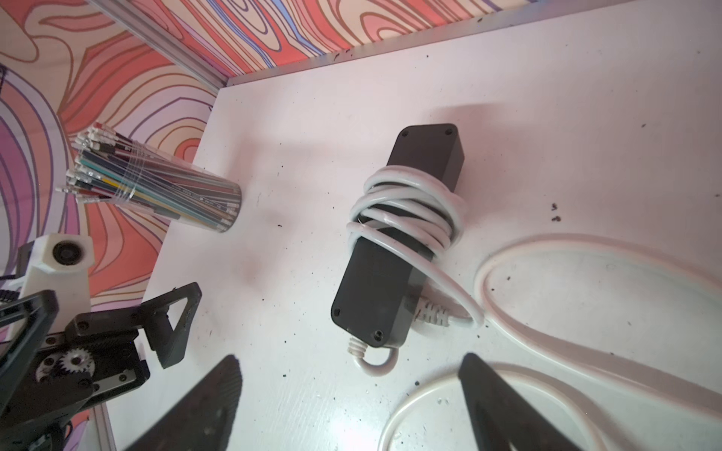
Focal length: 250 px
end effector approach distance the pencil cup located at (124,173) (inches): 9.1
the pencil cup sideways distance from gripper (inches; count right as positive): -10.6
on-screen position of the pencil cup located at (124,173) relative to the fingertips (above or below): above
